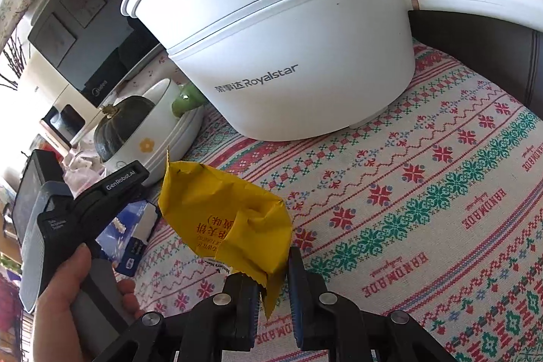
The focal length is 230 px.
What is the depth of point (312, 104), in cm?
14.9
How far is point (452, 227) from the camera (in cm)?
10.4
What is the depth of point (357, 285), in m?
0.118
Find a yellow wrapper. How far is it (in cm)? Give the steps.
Pixel: (242, 209)
Endpoints: (203, 256), (263, 189)
Size in pixels = √((263 - 203)² + (256 - 189)²) = 90 px
Real size ≈ 4.2 cm
Distance = focal length · real size / size in pixels = 230 · 4.2 / 90 = 10.7 cm
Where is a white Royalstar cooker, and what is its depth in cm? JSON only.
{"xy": [288, 26], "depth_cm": 10.3}
